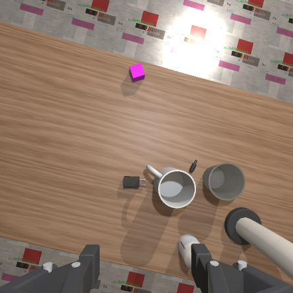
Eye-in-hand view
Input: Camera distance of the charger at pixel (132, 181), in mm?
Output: about 514 mm
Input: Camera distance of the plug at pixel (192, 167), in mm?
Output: about 535 mm
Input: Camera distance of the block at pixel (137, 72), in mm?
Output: about 519 mm
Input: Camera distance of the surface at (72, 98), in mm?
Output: about 537 mm
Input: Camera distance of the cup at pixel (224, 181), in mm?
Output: about 542 mm
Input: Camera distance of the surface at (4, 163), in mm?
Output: about 521 mm
